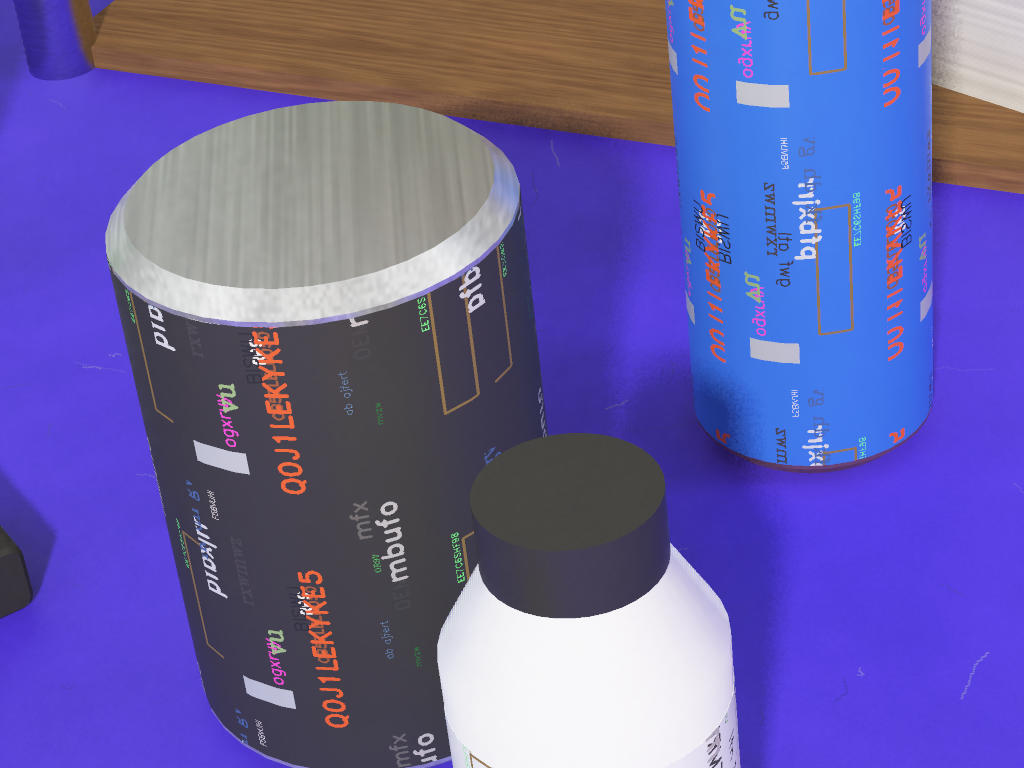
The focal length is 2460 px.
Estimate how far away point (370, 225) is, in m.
0.422
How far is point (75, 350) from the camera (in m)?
0.606
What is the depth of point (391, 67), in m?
0.702
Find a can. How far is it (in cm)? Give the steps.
Pixel: (327, 407)
Opposite edges: (152, 459), (545, 415)
Size in the image = sqrt((545 - 152)^2 + (459 - 415)^2) = 395 px
Actual size: about 7.2 cm
Distance = focal length * actual size / size in the image = 2460 * 7.2 / 395 = 44.8 cm
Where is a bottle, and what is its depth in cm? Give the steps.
Pixel: (584, 621)
Opposite edges: (457, 600), (720, 600)
Size in the image = 720 - 457 = 263 px
Actual size: about 4.2 cm
Distance = focal length * actual size / size in the image = 2460 * 4.2 / 263 = 39.3 cm
